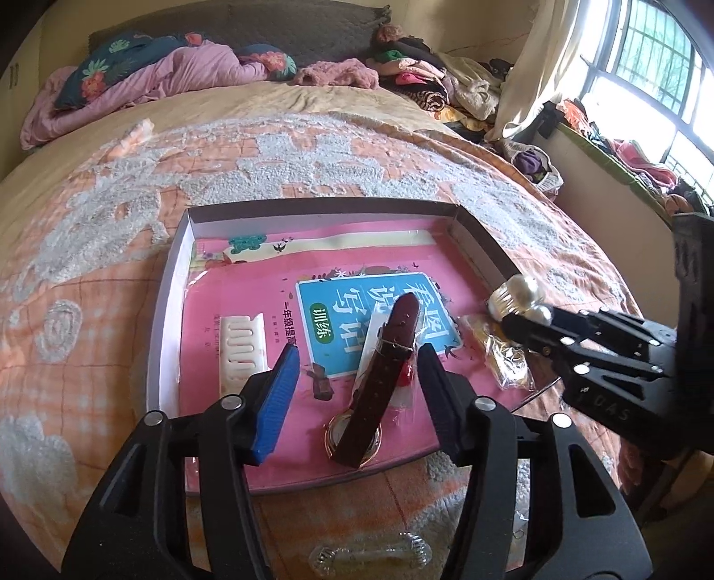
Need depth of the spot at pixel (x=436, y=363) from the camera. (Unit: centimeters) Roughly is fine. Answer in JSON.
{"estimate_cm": 10}

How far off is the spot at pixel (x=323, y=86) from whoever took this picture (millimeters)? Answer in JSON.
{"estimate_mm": 1000}

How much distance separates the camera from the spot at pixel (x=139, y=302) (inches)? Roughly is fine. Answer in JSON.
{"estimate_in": 7}

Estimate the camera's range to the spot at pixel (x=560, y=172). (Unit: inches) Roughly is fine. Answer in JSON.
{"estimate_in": 52}

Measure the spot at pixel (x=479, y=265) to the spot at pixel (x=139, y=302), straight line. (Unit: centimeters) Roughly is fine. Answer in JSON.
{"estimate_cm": 34}

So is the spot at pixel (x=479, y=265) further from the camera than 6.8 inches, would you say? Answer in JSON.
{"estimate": true}

